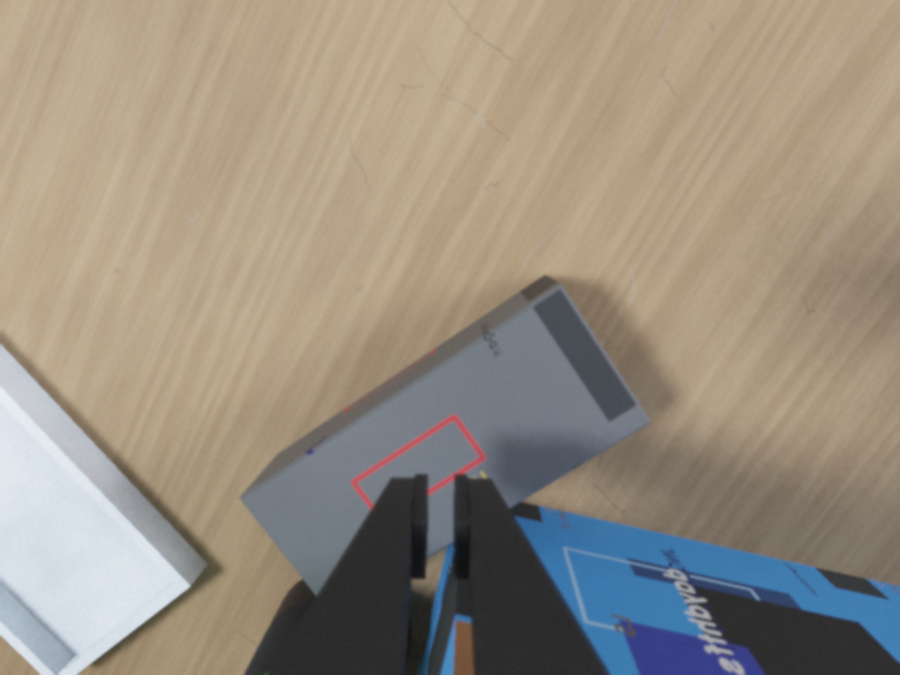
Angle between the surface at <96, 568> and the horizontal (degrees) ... 0
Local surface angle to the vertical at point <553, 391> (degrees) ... 90
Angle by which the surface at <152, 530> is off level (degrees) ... 90
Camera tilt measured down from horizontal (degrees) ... 79
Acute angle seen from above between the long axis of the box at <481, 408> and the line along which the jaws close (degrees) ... 35
